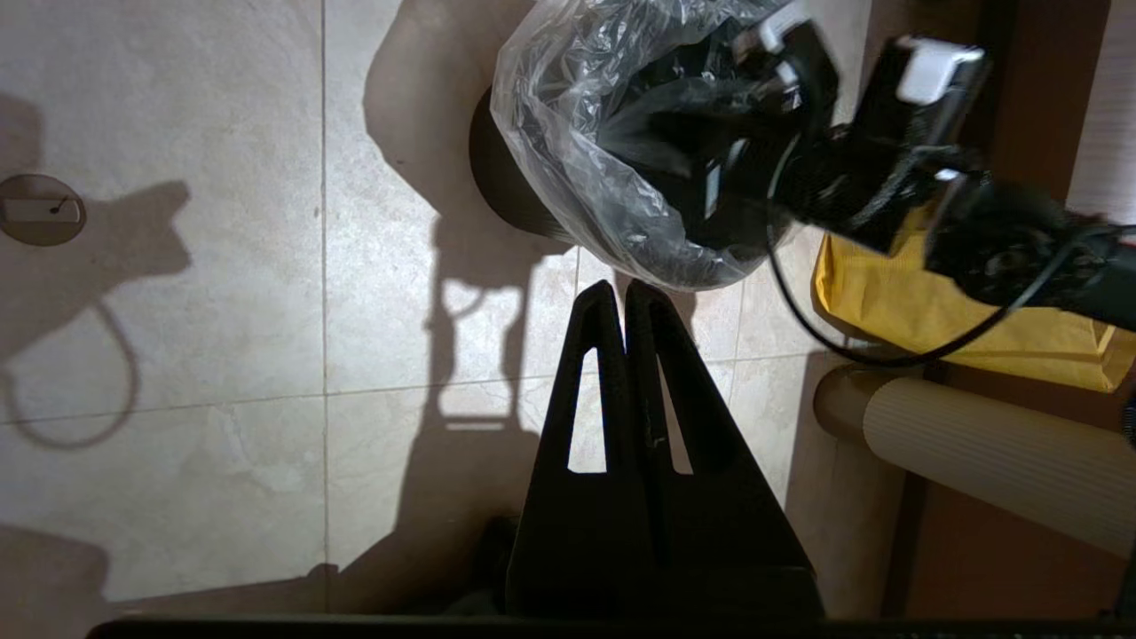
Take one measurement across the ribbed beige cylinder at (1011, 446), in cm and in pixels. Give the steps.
Physical span ≈ 14.4 cm
Edge pixels: (989, 502), (1026, 410)
Span in pixels = √((1026 − 989)² + (502 − 410)²) = 99 px
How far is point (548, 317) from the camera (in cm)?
74.1
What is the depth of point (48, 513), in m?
0.528
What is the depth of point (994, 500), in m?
0.820
